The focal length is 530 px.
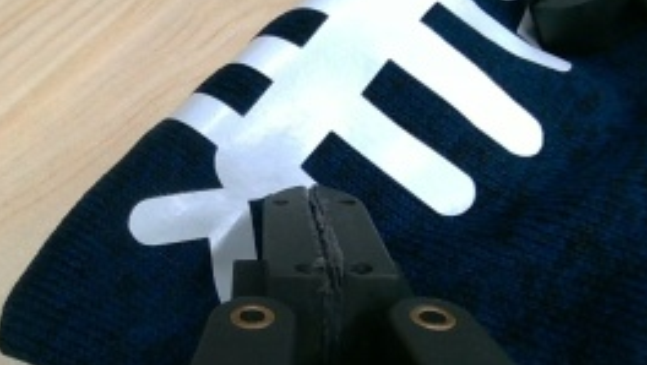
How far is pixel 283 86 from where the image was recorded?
0.094m

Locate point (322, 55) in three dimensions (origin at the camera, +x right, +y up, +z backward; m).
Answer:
(-0.001, 0.023, -0.096)

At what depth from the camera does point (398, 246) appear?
0.318ft

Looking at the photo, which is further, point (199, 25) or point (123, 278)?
point (199, 25)

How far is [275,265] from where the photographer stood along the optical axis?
7.7cm

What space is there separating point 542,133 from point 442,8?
0.108 feet

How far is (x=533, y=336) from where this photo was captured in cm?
9.6

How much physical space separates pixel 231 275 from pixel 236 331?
0.074ft

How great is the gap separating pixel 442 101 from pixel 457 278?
32 millimetres

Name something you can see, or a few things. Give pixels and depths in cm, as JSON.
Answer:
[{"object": "knit", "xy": [589, 224], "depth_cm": 10.3}, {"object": "skeleton", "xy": [356, 109], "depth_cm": 9.7}]

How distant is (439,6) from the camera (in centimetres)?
11.6

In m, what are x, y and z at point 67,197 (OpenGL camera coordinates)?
(-0.069, -0.004, -0.136)

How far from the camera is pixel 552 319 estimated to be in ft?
0.316

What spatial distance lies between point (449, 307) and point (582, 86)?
72 millimetres

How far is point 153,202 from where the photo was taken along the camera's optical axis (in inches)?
3.36

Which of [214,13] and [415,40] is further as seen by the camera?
[214,13]

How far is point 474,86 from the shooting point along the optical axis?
0.341 feet

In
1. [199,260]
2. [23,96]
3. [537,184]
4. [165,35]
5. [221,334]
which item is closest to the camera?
[221,334]
